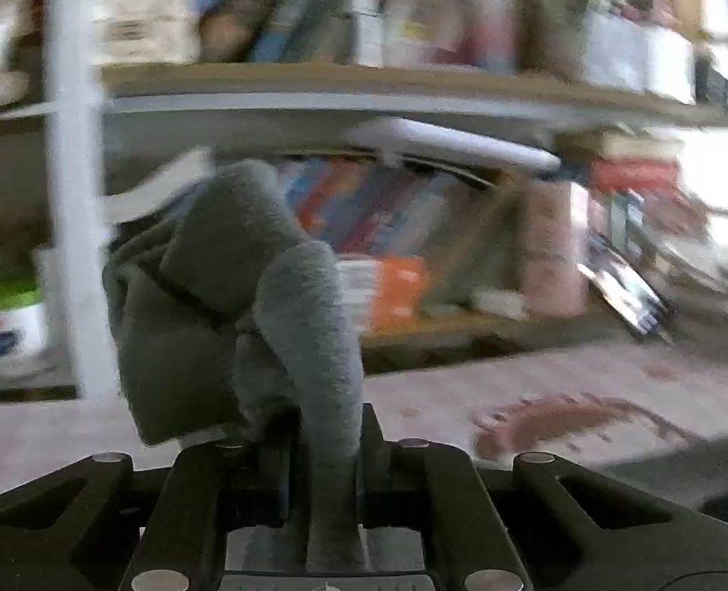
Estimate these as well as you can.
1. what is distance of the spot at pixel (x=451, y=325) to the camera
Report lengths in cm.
65.4 cm
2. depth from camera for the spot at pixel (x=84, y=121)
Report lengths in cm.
46.2 cm
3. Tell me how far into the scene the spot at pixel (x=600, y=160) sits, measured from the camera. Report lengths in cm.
75.8 cm
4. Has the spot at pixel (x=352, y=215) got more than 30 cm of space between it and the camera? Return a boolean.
True
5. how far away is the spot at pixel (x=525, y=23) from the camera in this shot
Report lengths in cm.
67.6 cm
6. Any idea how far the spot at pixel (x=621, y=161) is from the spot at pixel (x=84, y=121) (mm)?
705 mm
